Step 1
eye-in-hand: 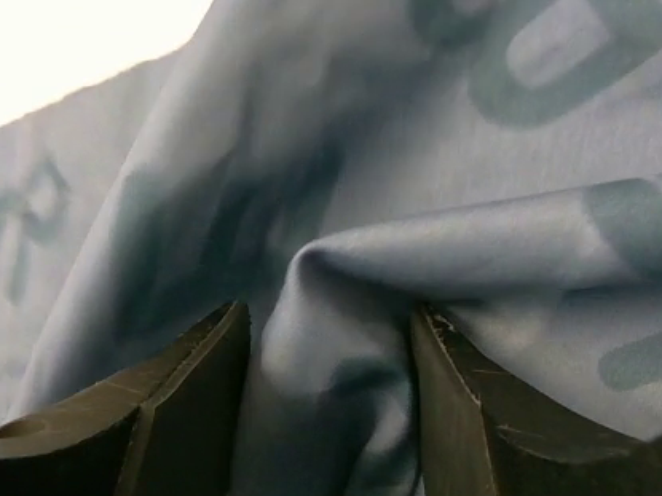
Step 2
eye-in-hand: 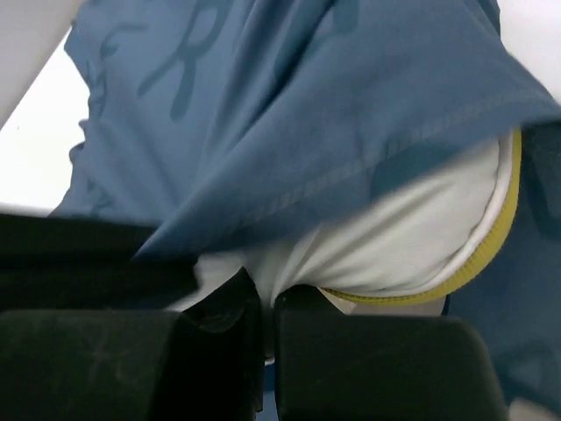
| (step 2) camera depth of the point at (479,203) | 9.9 cm |
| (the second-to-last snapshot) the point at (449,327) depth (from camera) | 12.2 cm |
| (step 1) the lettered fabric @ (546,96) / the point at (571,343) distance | 5.3 cm |
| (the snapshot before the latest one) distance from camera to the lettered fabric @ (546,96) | 13.2 cm |
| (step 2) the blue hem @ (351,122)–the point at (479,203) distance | 4.6 cm |
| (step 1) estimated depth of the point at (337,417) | 13.2 cm |
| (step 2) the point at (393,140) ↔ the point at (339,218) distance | 2.4 cm |
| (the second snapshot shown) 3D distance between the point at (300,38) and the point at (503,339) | 20.8 cm |
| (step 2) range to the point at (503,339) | 20.4 cm |
